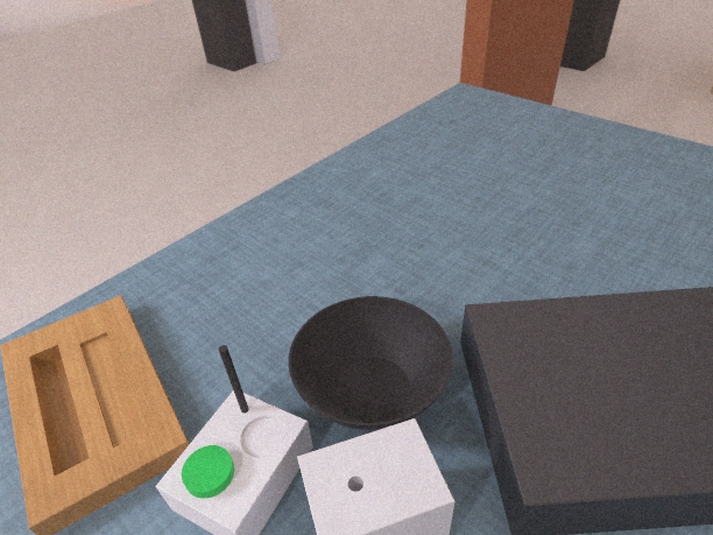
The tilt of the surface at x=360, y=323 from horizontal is 57°.
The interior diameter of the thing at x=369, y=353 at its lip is 0.119 m.
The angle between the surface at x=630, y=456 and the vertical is 90°.
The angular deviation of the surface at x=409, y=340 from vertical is 36°.
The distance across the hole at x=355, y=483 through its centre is 0.009 m.
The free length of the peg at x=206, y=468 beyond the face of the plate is 0.008 m.
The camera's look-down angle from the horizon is 41°.
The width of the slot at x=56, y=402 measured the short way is 0.023 m.
